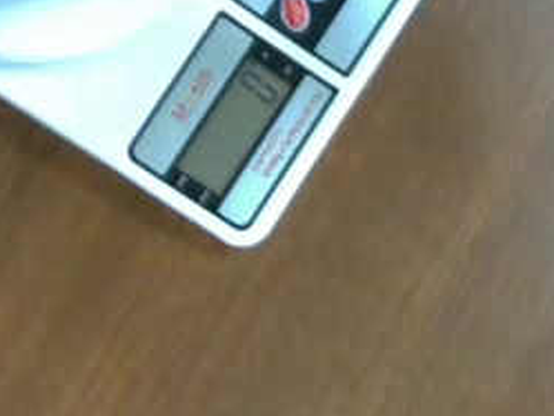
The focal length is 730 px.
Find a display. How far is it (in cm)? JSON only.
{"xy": [228, 136], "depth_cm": 28.1}
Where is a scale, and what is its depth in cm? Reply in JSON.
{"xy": [183, 43], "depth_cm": 28.0}
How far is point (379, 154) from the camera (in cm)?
29.8
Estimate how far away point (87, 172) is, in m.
0.300
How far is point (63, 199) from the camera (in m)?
0.299
